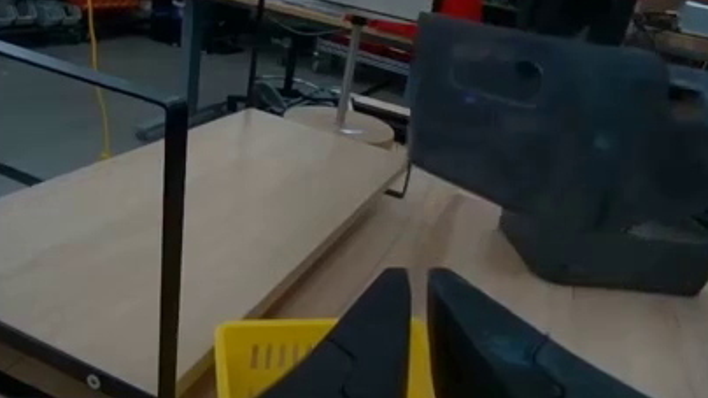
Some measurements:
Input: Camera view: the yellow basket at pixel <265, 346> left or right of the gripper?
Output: Left
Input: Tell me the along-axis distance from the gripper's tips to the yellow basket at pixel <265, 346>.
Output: 6.1 inches
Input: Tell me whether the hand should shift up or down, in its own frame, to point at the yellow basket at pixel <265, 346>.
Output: Down
